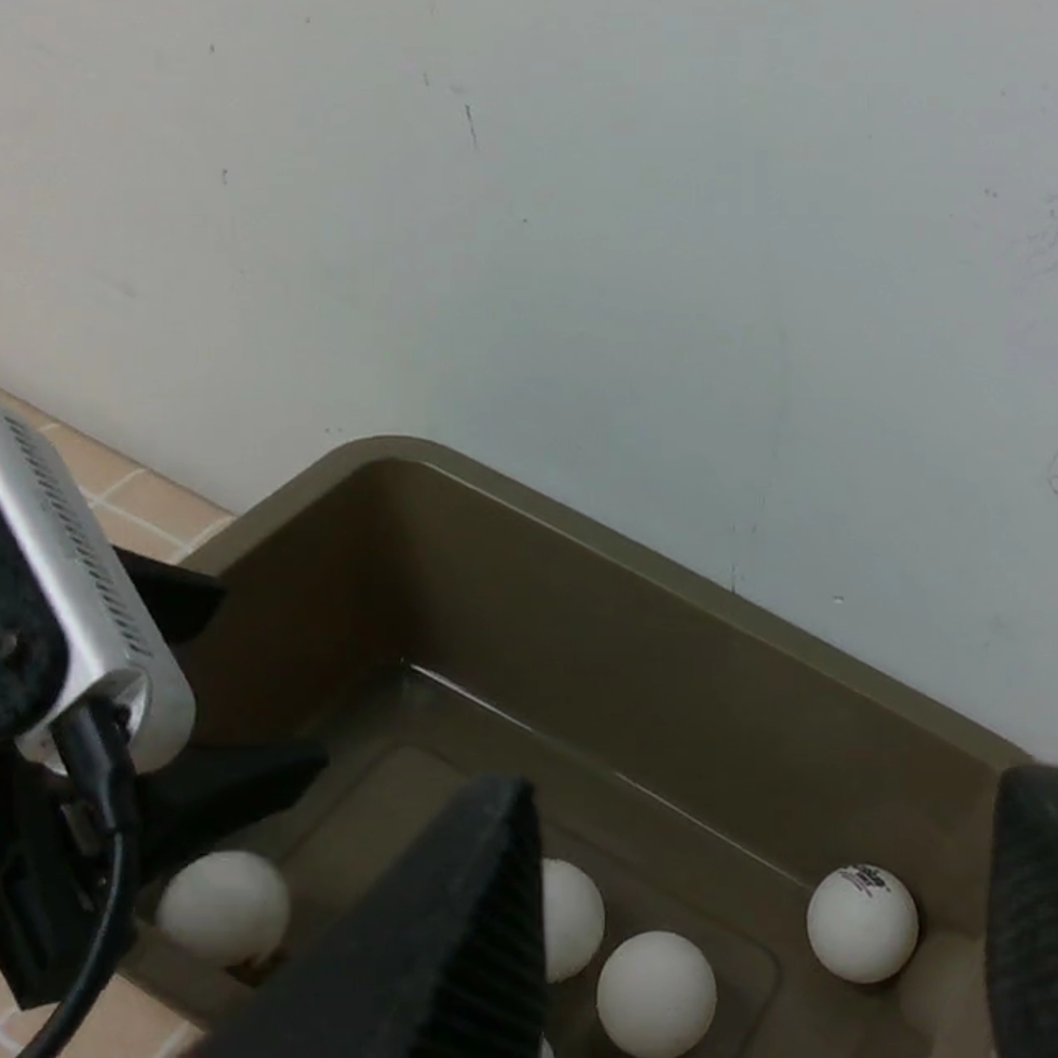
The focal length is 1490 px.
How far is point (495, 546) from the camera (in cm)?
57.2
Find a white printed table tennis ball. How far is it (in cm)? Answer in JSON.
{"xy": [575, 915], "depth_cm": 50.4}
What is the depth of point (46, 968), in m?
0.296
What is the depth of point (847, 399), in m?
0.488
